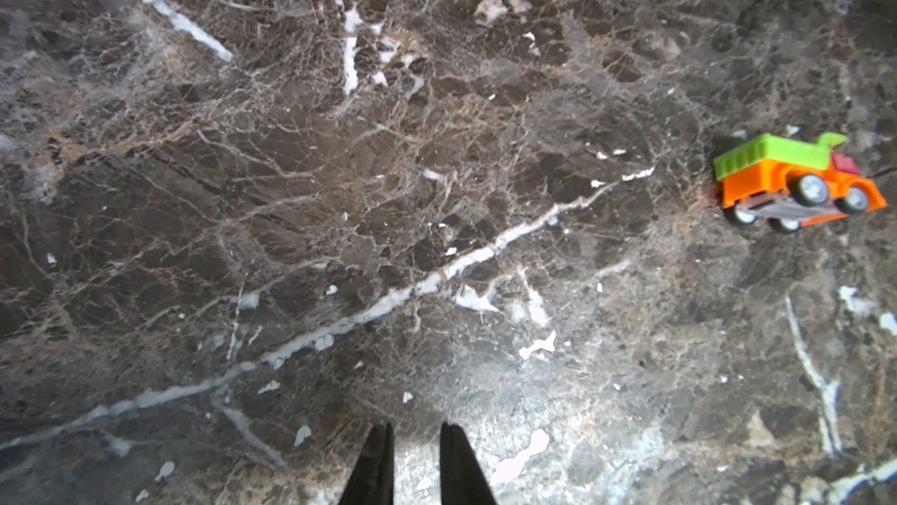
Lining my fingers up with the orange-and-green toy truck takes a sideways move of 154 mm right.
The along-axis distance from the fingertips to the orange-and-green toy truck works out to 72 mm.
